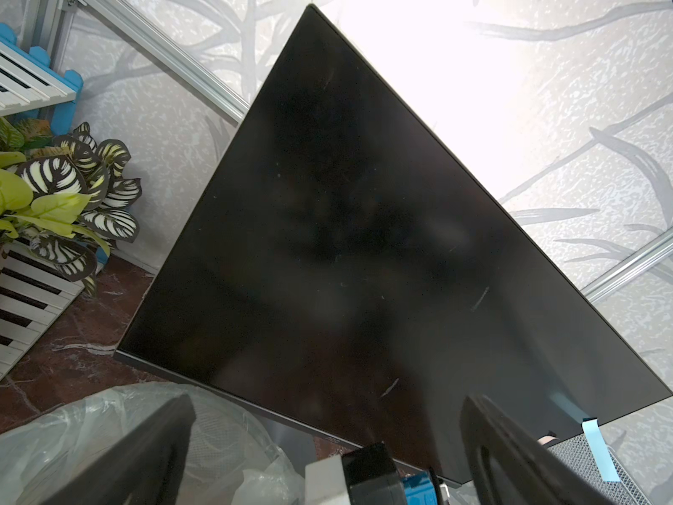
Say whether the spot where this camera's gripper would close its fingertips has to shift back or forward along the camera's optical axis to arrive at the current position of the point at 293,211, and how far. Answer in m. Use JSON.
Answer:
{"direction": "forward", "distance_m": 0.126}

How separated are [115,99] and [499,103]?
0.67 meters

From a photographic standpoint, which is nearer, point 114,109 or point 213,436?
point 213,436

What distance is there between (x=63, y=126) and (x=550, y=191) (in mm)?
898

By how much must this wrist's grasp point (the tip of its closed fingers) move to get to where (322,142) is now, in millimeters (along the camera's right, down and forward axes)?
(-6, -121, 99)

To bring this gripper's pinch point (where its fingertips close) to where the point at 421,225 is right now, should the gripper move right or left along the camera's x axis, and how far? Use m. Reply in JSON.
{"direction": "right", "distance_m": 0.073}

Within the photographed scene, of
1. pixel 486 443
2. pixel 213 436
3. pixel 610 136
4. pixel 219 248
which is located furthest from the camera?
pixel 610 136

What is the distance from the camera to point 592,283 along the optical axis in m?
0.79

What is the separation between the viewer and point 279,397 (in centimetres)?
35.8

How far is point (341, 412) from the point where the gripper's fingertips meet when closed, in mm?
327

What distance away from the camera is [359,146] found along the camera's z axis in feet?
0.65

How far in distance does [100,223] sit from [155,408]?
0.20 meters

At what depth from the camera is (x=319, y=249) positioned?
9.55 inches

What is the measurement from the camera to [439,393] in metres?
0.37

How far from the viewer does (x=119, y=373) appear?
440 mm

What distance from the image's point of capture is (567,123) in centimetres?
56.1

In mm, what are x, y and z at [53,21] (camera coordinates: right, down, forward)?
(-401, -306, 382)

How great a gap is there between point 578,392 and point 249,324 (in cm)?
43.3

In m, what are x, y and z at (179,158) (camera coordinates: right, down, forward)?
(-0.296, -0.166, 0.522)

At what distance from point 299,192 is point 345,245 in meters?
0.06

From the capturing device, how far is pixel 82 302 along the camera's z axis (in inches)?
18.47

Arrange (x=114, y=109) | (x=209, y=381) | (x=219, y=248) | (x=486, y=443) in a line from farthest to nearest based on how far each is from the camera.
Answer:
(x=114, y=109)
(x=209, y=381)
(x=219, y=248)
(x=486, y=443)

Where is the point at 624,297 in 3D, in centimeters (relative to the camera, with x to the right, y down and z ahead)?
(73.0, 10.7, 74.5)

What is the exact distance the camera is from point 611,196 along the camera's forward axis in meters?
0.66

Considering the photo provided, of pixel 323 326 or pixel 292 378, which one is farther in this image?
pixel 292 378

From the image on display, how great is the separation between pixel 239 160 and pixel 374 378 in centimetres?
27.7

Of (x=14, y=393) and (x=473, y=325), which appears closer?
(x=473, y=325)
